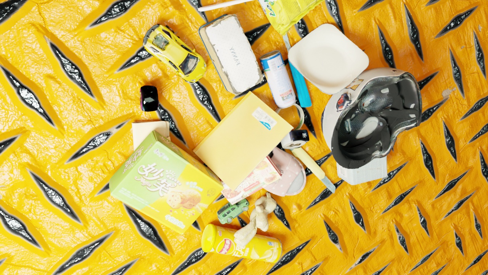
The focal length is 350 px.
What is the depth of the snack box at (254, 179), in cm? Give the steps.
Opposite edges: (224, 197), (275, 166)
Physical size ≈ 14.8 cm
Apparent size = sqrt((275 - 224)^2 + (197 - 166)^2) = 60 px
Distance = focal length * physical size / apparent size = 350 * 14.8 / 60 = 86.3 cm
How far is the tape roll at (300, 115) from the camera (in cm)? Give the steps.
Opposite edges: (277, 108), (300, 129)
Physical size ≈ 8.1 cm
Apparent size = sqrt((300 - 277)^2 + (129 - 108)^2) = 31 px
Distance = focal length * physical size / apparent size = 350 * 8.1 / 31 = 91.5 cm
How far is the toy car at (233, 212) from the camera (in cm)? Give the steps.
Opposite edges: (218, 220), (247, 199)
Physical size ≈ 9.1 cm
Apparent size = sqrt((247 - 218)^2 + (220 - 199)^2) = 36 px
Distance = focal length * physical size / apparent size = 350 * 9.1 / 36 = 88.5 cm
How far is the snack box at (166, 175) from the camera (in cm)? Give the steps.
Opposite edges: (128, 157), (203, 212)
Physical size ≈ 21.2 cm
Apparent size = sqrt((203 - 128)^2 + (212 - 157)^2) = 93 px
Distance = focal length * physical size / apparent size = 350 * 21.2 / 93 = 79.8 cm
